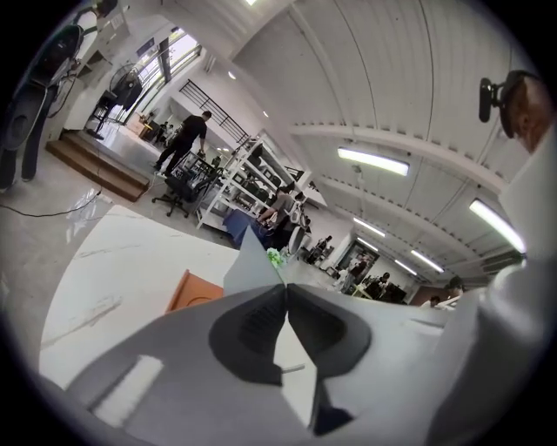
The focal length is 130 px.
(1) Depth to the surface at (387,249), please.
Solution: 4.9 m
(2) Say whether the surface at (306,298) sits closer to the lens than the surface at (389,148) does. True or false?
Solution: True
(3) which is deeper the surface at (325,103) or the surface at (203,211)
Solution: The surface at (203,211)
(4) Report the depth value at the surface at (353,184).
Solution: 3.3 m
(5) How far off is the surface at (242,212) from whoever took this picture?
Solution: 2.2 m
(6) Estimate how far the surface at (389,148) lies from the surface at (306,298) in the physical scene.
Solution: 2.6 m
